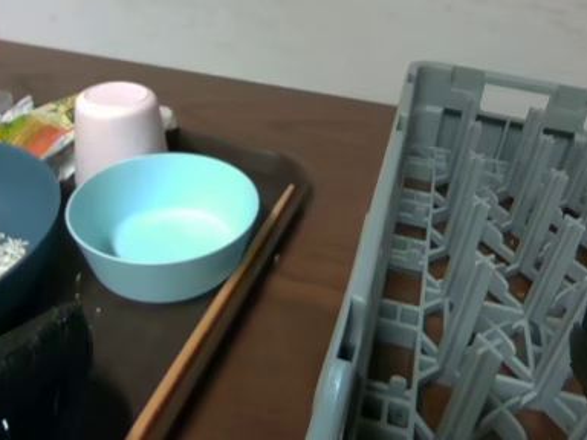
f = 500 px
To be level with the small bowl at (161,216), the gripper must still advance 0.25 m.
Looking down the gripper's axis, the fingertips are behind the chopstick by 0.09 m.
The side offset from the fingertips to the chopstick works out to 0.08 m left.
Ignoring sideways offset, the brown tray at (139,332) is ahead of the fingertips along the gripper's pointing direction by 0.14 m.
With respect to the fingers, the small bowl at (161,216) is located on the left.
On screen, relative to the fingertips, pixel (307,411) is lower.
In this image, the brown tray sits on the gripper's left.
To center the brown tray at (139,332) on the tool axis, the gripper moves 0.11 m left and 0.13 m down.
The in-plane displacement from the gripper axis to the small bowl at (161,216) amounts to 0.12 m left and 0.12 m down.
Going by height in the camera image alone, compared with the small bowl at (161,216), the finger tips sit lower.
